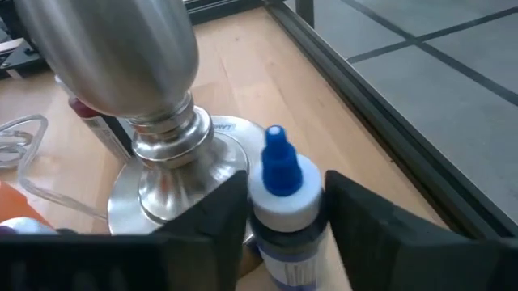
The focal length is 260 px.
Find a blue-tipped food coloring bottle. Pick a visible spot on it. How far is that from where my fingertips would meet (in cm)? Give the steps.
Where the fingertips would meet: at (284, 190), depth: about 10.9 cm
Blue-tipped food coloring bottle: at (279, 175), depth: about 8.4 cm
Ahead = object depth - fingertip depth = 8.4 - 10.9 = -2.5 cm
Right of the fingertips: about -0.4 cm
Down from the fingertips: about -0.9 cm
Straight-line distance = sqrt(ahead^2 + right^2 + down^2) = sqrt((-2.5)^2 + (-0.4)^2 + (-0.9)^2) = 2.7 cm
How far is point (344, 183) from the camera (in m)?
0.09
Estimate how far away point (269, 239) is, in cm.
9.8
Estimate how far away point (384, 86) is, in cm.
151.0
